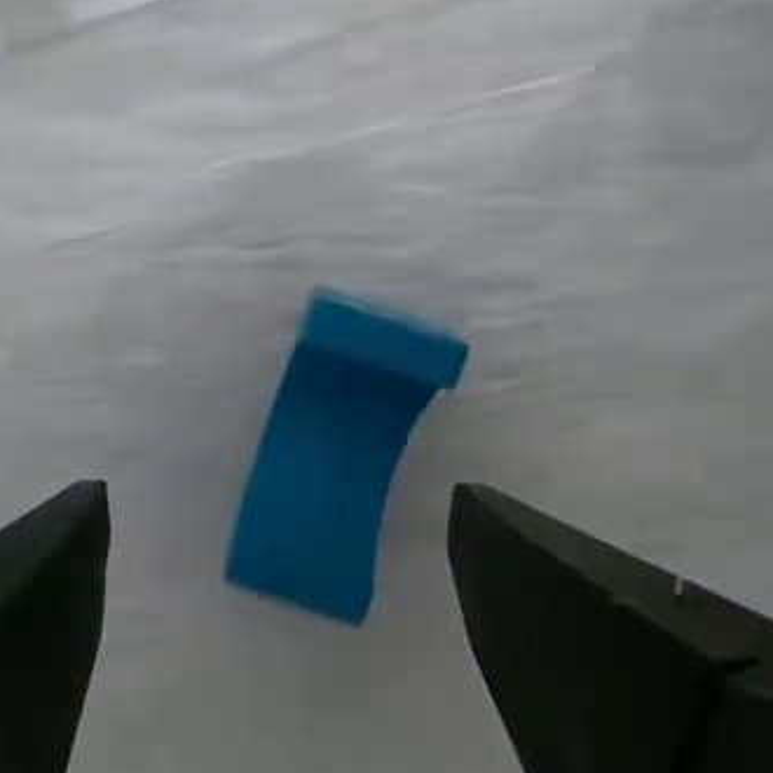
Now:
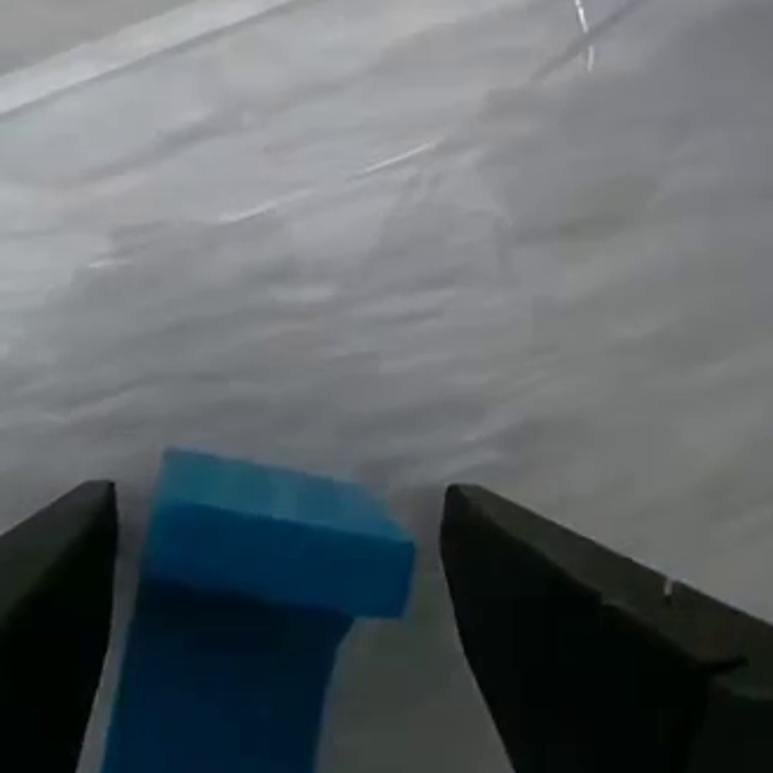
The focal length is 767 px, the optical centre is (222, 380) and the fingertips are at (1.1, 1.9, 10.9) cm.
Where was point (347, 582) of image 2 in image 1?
[423, 360]
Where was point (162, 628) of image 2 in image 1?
[301, 390]
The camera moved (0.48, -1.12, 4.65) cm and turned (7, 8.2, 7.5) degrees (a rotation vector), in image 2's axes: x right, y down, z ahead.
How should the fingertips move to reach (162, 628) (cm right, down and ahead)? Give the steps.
Match in image 1: (301, 390)
Lens distortion: small
With the camera's turn undone = (301, 390) rotated by (-7, -8.2, -7.5) degrees = (198, 481)
Shift in y = 481 - 628 = -147 px
Pixels from centre = 481 - 380 = 101 px
Depth = (focal length × move down - pixels from centre × move ahead) / shift = (767 × (-1.12) - 101 × 4.65) / (-147) = (-859.04 - 469.65) / (-147) = -1328.69 / (-147) = 9.0 cm
Right of the camera = (x - centre x) × depth / focal length = (162 - 222) × 9.0 / 767 = -0.7 cm
Down from the camera = (y - centre y) × depth / focal length = (628 - 380) × 9.0 / 767 = 2.9 cm
Offset = (right, down, depth) - fingertips = (-0.7, 2.9, 9.0) - (1.1, 1.9, 10.9) = (-1.8, 1.0, -1.9) cm
Between the fingers? yes
